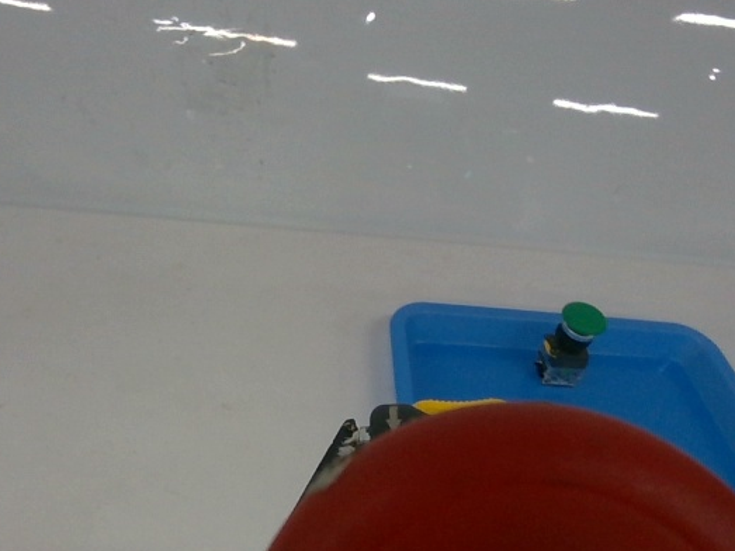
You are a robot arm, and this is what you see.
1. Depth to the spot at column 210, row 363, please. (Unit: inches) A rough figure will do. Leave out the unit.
19
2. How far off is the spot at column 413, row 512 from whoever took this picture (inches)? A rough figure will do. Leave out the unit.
3
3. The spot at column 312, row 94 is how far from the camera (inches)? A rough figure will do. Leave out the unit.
24
